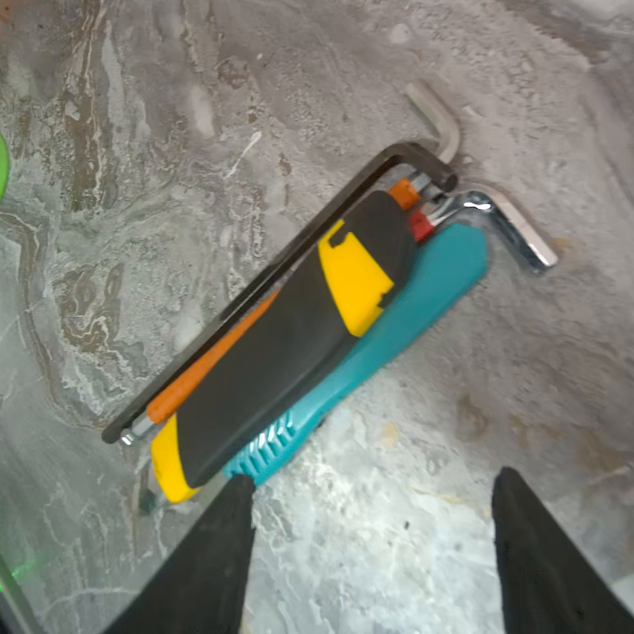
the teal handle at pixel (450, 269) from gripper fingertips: 0.09m.
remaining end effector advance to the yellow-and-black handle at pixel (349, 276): 0.07m.
